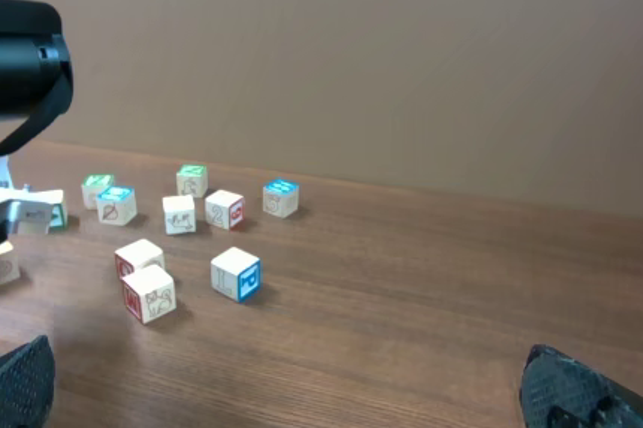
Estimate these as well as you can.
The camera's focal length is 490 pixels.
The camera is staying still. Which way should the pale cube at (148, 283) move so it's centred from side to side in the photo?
Right
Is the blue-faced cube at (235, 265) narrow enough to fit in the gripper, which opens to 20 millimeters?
No
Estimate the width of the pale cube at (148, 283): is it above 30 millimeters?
Yes
